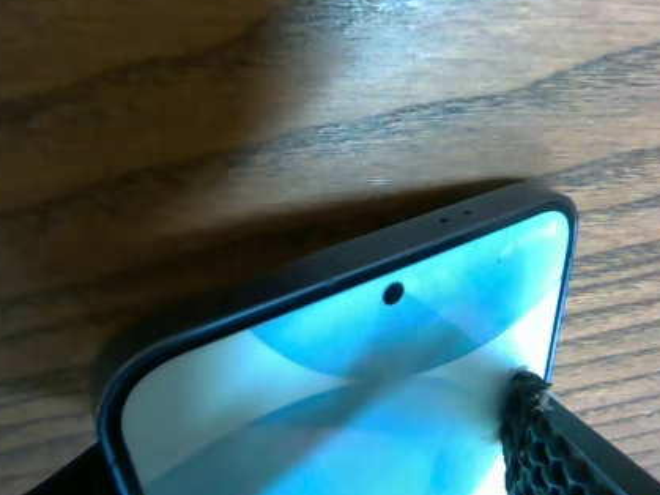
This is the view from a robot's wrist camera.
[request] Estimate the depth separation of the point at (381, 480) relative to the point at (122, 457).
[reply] roughly 1.1 in
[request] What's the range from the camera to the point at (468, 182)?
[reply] roughly 3.4 in
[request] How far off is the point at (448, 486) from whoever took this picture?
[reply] roughly 4.1 in
